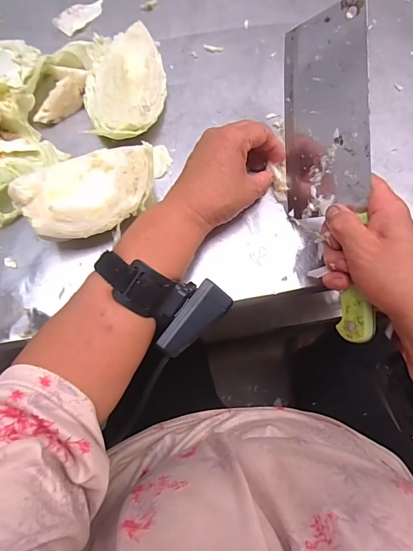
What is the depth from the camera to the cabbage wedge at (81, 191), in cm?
34.0
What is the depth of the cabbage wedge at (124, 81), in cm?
39.7
